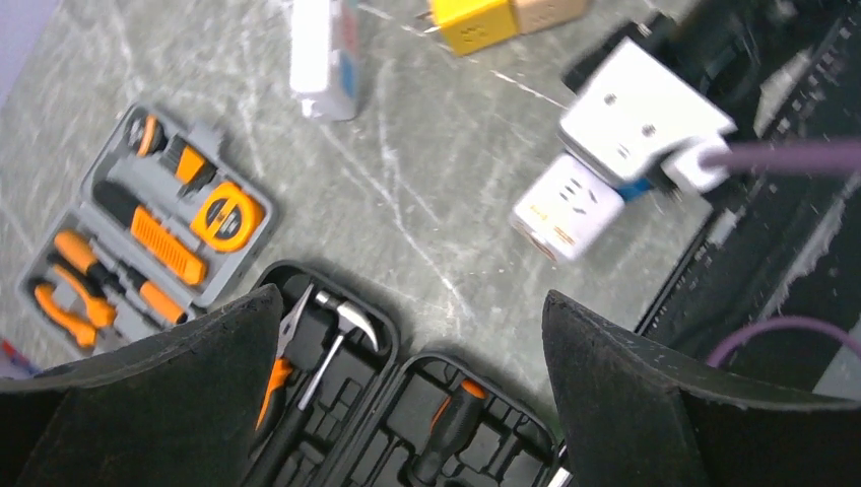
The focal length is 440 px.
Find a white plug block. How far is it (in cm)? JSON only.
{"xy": [569, 207], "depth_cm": 30.1}
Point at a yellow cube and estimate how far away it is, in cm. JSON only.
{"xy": [476, 24], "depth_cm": 35.4}
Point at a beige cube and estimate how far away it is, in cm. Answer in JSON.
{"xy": [539, 19], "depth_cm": 36.6}
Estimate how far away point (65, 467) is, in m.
0.06
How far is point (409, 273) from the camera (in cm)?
39.9
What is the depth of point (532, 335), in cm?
37.4
